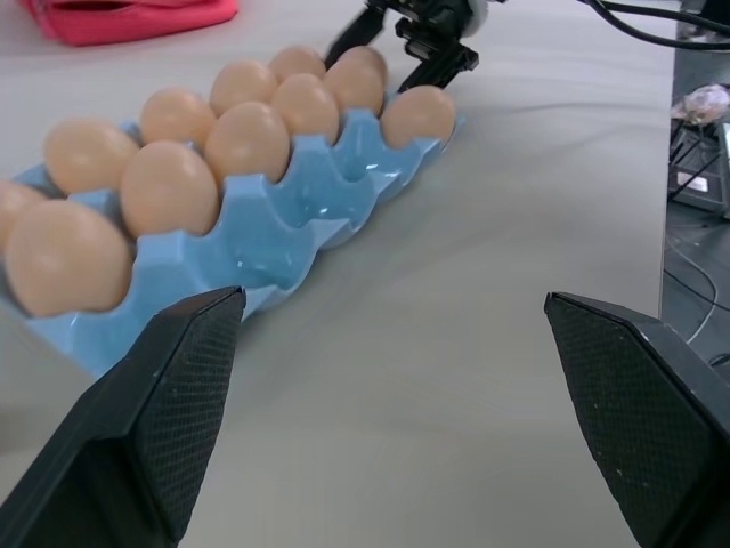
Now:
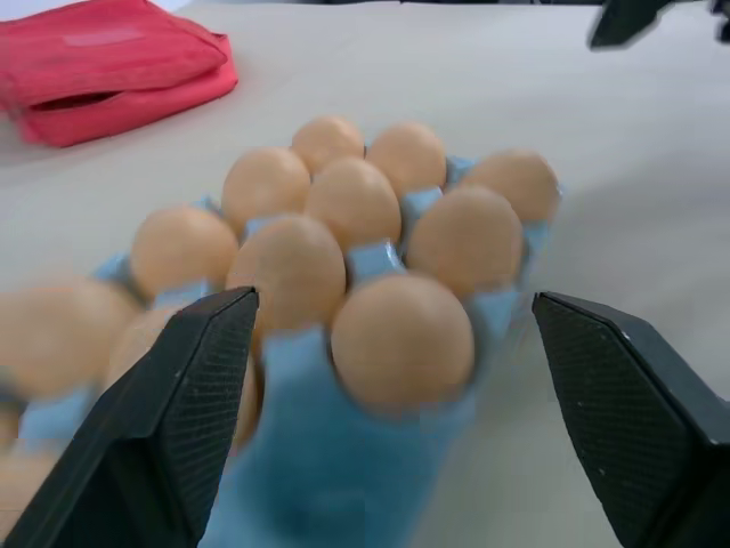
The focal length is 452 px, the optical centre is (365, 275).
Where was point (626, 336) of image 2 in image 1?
on the gripper
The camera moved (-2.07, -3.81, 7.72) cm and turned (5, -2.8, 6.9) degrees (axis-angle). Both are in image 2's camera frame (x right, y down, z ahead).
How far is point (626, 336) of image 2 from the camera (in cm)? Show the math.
In image 1: it moves with the camera, so can't triangulate
Depth by eye ~ 7.2 cm
